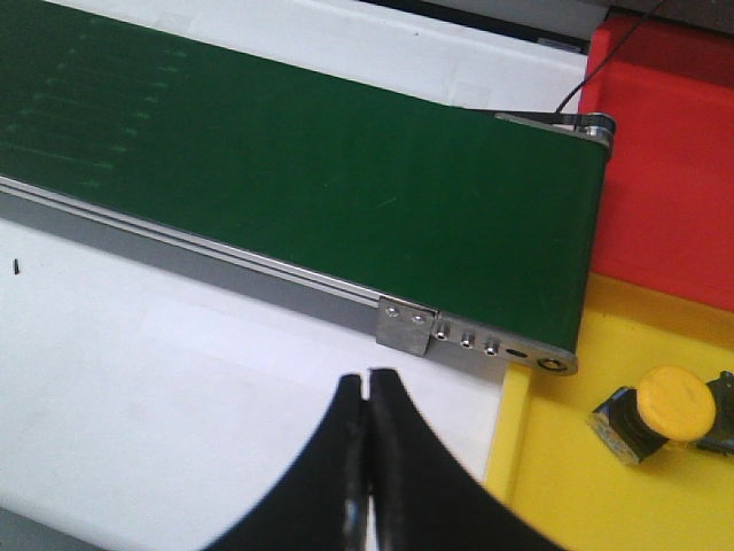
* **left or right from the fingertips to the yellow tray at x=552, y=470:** Right.
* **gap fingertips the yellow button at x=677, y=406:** 23.4 centimeters.
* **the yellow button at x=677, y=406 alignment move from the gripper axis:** Right: 15.4 centimeters and down: 9.8 centimeters.
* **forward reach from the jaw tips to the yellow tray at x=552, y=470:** 18.1 centimeters.
